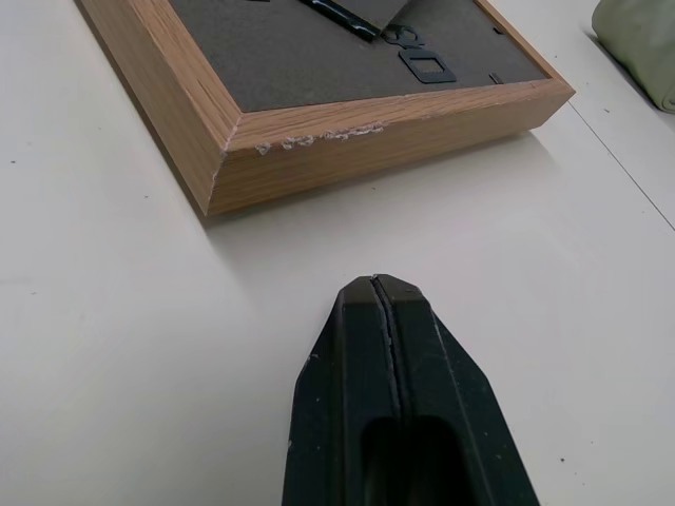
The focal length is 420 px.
does the spot at pixel (x=77, y=116) exceed 190 millimeters in distance from the camera
a. Yes
b. No
=> b
Ranking the spot at pixel (x=392, y=307) and the spot at pixel (x=652, y=226) by distance from the camera, which comes out farther?
a. the spot at pixel (x=652, y=226)
b. the spot at pixel (x=392, y=307)
=> a
the spot at pixel (x=85, y=389) further than 100 millimeters from cam
a. No
b. Yes
=> a
So how far away from us is the spot at pixel (x=255, y=306) in this picture?
a. 97 millimeters
b. 35 millimeters
c. 58 millimeters
d. 163 millimeters
=> a
Between the spot at pixel (x=247, y=361) and the spot at pixel (x=302, y=413), which is further from where the shot was taken?
a. the spot at pixel (x=302, y=413)
b. the spot at pixel (x=247, y=361)
=> b
Estimate the true distance between the spot at pixel (x=247, y=361) and the spot at pixel (x=255, y=306).
=> 13 millimeters
